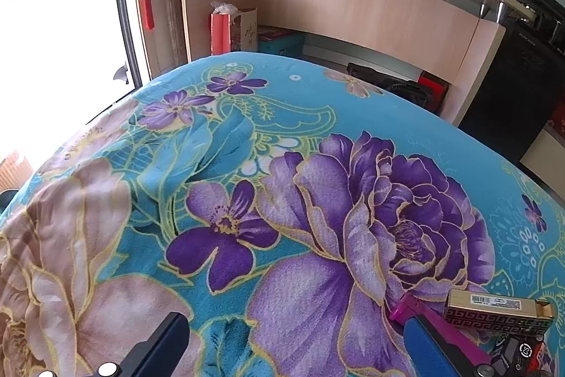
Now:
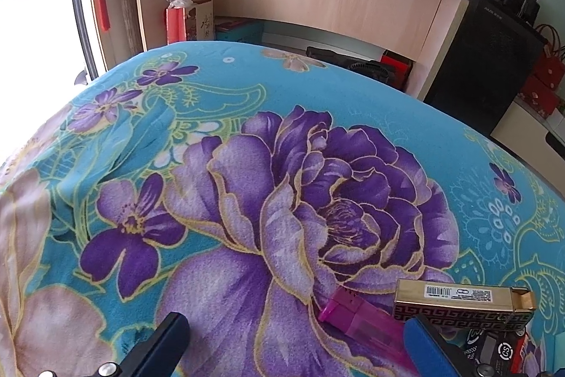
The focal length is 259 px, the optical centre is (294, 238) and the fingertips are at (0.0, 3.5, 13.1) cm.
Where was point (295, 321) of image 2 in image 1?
[371, 319]
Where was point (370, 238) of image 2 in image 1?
[428, 254]
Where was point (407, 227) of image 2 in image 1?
[455, 248]
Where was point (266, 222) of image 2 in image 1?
[348, 235]
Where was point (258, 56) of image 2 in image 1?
[321, 77]
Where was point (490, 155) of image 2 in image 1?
[523, 187]
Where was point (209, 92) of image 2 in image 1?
[282, 108]
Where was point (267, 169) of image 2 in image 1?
[346, 188]
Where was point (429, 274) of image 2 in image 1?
[471, 288]
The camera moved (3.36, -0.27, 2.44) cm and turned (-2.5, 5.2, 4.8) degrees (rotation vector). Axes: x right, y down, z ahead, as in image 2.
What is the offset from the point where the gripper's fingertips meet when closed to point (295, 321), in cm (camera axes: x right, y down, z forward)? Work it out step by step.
In image 1: (371, 319)
Lens distortion: too large to triangulate
Depth: about 11.7 cm
Right of the camera = (x - centre x) * depth / focal length = (295 - 294) * 11.7 / 259 = 0.0 cm
Down from the camera = (y - centre y) * depth / focal length = (321 - 238) * 11.7 / 259 = 3.7 cm
From the fingertips = (right, down, depth) - fingertips = (0.0, 3.7, 11.7) - (0.0, 3.5, 13.1) = (0.0, 0.2, -1.4) cm
Between the fingers? yes
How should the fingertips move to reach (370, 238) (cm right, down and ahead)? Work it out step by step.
In image 1: (428, 254)
Lens distortion: too large to triangulate
Depth: about 14.5 cm
Right of the camera = (x - centre x) * depth / focal length = (370 - 294) * 14.5 / 259 = 4.3 cm
Down from the camera = (y - centre y) * depth / focal length = (238 - 238) * 14.5 / 259 = 0.0 cm
From the fingertips = (right, down, depth) - fingertips = (4.3, 0.0, 14.5) - (0.0, 3.5, 13.1) = (4.3, -3.5, 1.4) cm
Between the fingers? no
